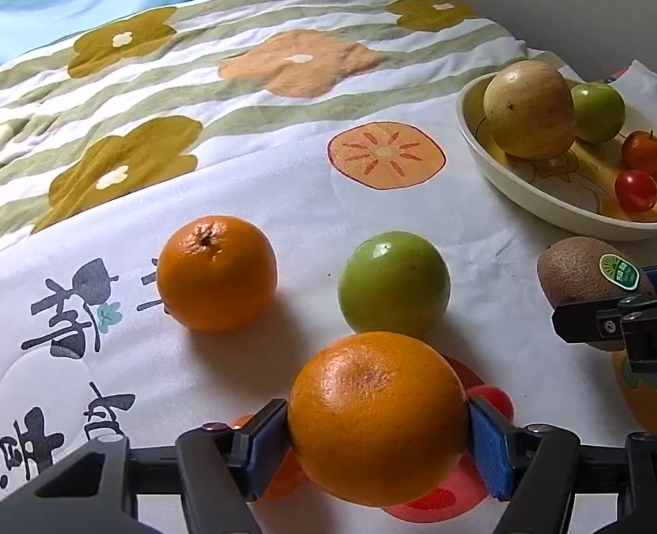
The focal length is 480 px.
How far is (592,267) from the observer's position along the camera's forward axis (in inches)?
7.47

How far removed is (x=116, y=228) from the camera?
11.78 inches

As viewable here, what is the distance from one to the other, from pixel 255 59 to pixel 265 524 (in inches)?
32.62

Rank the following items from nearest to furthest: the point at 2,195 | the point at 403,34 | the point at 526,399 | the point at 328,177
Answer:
the point at 526,399 < the point at 328,177 < the point at 2,195 < the point at 403,34

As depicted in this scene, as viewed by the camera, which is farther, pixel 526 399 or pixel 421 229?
pixel 421 229

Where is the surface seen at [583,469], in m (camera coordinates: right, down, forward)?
(0.052, 0.042, 0.082)

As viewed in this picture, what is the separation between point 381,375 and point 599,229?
0.203 meters

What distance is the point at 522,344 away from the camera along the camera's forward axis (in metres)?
0.233

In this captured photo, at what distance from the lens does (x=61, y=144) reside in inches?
28.44

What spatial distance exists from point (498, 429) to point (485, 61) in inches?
33.89

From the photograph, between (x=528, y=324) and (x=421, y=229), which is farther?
(x=421, y=229)

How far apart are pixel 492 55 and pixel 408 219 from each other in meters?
0.692

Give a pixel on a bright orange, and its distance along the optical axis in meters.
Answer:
[378, 417], 0.121 meters

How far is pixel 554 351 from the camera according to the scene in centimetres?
23.0

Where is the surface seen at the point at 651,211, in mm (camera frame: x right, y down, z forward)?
(234, -45, 290)

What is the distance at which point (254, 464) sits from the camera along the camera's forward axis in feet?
0.335

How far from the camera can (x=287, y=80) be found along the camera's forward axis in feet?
2.554

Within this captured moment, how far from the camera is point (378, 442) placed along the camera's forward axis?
11.8 centimetres
